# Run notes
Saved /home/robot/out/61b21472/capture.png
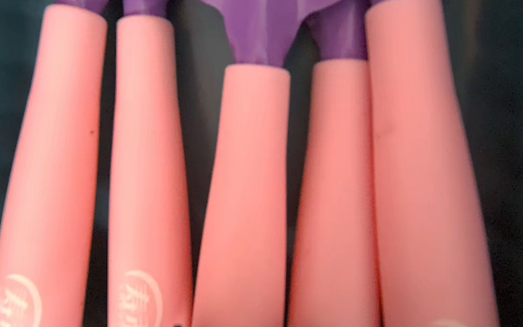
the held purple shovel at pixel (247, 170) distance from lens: 9.4 centimeters
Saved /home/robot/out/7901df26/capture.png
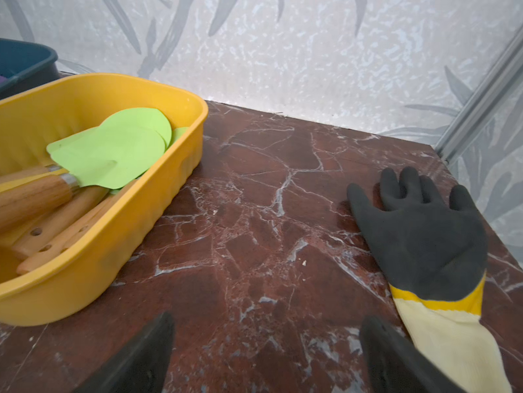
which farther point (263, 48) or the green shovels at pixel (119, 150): point (263, 48)
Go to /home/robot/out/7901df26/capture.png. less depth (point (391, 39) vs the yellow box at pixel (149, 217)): the yellow box at pixel (149, 217)
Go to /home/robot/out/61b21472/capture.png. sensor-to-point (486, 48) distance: 10.5 centimeters
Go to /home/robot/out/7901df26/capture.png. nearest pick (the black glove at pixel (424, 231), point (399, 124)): the black glove at pixel (424, 231)
